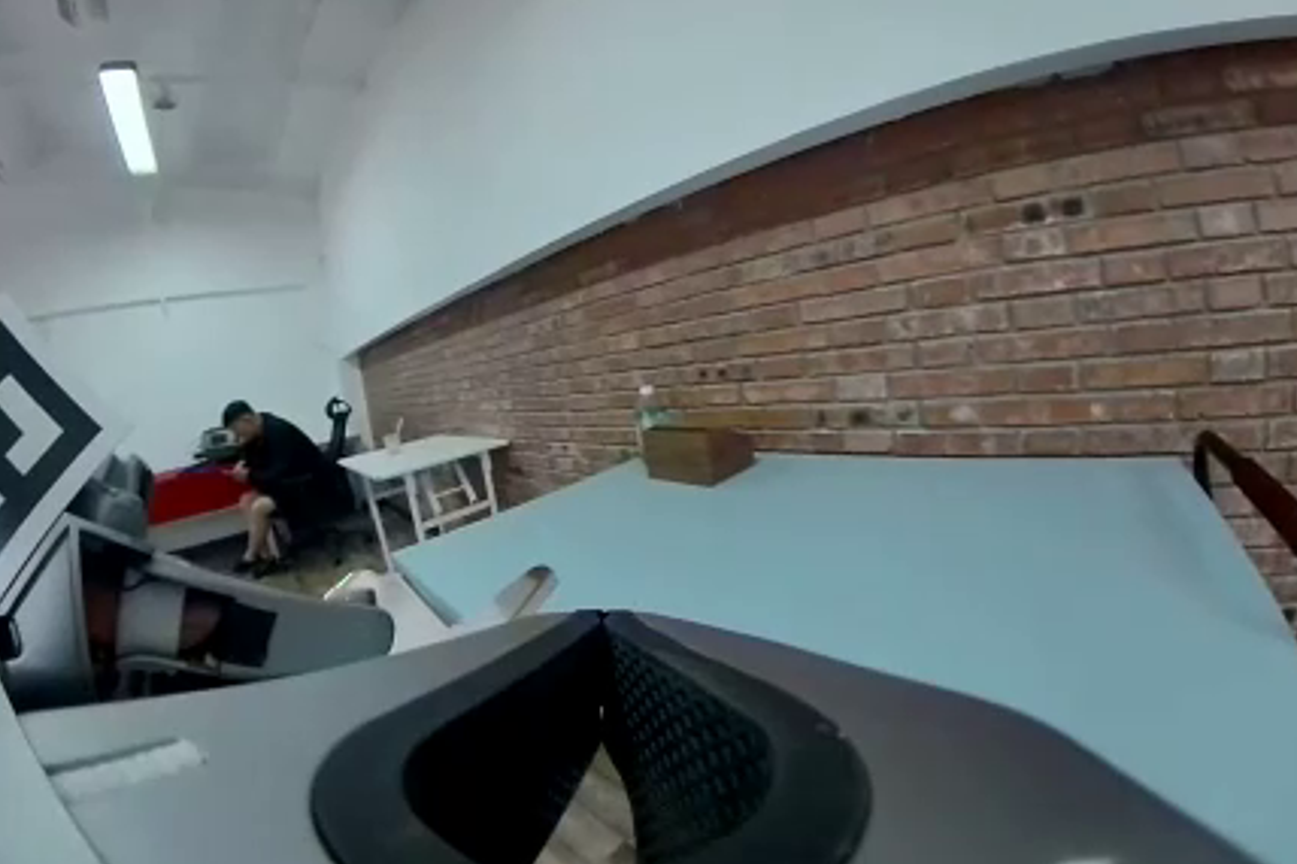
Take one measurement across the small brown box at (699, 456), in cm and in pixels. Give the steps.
Physical span ≈ 24.1 cm
Edge pixels: (643, 456), (753, 456)
Span in pixels = 753 - 643 = 110 px
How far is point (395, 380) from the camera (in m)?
3.082
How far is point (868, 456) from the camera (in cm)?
89.0
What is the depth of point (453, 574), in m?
0.688
